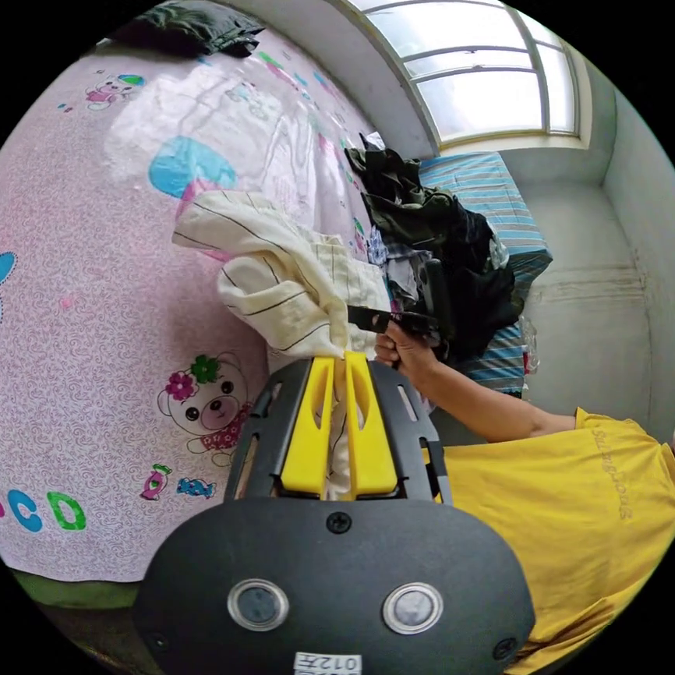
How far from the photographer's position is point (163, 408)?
15.5 cm

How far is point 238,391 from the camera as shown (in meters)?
0.228

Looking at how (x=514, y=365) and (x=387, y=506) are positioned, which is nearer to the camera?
(x=387, y=506)

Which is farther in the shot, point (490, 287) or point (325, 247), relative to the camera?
point (490, 287)

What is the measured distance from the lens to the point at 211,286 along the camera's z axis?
21.6 centimetres

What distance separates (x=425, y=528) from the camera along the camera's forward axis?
0.132 ft

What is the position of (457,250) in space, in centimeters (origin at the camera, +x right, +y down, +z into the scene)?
(47.9, -35.3, 77.0)

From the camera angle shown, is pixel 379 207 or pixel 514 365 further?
pixel 514 365

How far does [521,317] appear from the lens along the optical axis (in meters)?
1.163

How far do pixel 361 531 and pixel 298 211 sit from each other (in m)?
0.433

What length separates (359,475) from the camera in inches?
2.39

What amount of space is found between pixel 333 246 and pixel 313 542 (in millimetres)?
383

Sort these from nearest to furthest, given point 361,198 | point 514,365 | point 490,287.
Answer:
point 361,198, point 490,287, point 514,365

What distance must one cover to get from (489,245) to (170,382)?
1175 mm

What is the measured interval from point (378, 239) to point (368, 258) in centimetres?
10.9

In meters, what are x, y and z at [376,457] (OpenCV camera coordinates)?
(0.013, 0.040, 0.066)

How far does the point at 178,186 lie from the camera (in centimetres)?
18.1

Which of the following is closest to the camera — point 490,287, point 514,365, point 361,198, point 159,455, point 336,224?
point 159,455

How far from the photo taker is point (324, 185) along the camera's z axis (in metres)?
0.463

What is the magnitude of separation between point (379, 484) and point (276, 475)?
0.033 m

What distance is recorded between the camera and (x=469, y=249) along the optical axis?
77.5 centimetres

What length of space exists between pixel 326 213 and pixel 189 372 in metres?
0.417

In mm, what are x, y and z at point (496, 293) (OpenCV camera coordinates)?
(762, -225, 887)
